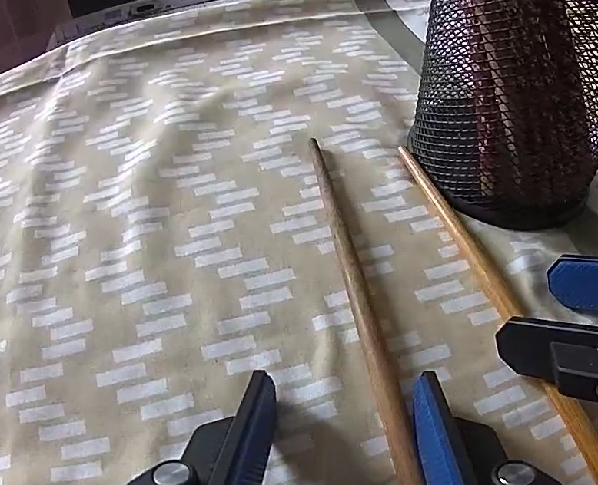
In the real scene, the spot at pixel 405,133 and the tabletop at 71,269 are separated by 14.9 centimetres, point to point.
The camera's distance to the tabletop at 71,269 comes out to 16.0 centimetres.
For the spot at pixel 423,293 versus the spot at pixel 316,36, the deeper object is the spot at pixel 316,36.
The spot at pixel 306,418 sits 12.4 centimetres from the camera.
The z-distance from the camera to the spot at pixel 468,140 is 15.6 centimetres.
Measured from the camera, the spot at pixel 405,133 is 20.3 centimetres away.
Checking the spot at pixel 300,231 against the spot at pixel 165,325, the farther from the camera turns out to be the spot at pixel 300,231.
